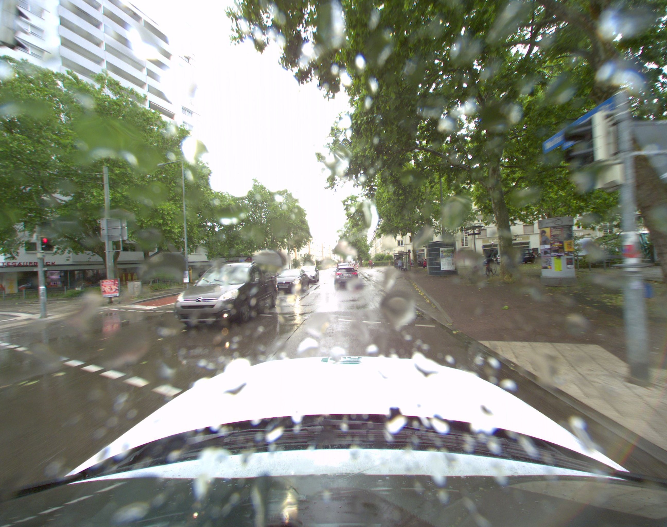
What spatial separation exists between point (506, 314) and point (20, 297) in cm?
4213

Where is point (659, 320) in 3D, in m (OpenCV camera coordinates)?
(6.45, 1.16, 5.01)

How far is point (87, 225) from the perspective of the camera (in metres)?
27.3

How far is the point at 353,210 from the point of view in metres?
26.5

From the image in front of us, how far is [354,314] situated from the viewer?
24.3 feet

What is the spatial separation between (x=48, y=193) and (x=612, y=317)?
108 feet

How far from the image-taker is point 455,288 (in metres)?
11.7

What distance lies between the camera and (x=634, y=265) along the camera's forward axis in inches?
113

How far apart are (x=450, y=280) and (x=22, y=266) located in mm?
45352

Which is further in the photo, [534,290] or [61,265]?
[61,265]

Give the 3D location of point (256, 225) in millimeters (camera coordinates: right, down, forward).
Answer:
(-15483, -6919, 47138)

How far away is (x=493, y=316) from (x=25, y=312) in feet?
60.5

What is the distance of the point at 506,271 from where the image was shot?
45.0 ft

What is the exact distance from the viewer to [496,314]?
6.32 m

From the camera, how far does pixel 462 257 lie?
118 ft

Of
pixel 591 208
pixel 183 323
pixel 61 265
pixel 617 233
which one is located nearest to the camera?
pixel 617 233

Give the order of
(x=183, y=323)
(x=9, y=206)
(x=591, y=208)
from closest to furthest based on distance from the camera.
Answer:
1. (x=183, y=323)
2. (x=591, y=208)
3. (x=9, y=206)

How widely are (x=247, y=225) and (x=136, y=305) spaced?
4040 cm

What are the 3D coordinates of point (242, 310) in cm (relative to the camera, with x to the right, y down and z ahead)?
(-258, 129, 671)

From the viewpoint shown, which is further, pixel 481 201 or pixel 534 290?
pixel 481 201

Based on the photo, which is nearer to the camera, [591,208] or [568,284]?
[568,284]

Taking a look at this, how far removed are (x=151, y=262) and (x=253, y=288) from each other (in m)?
45.7

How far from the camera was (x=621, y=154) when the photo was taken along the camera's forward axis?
10.0 feet
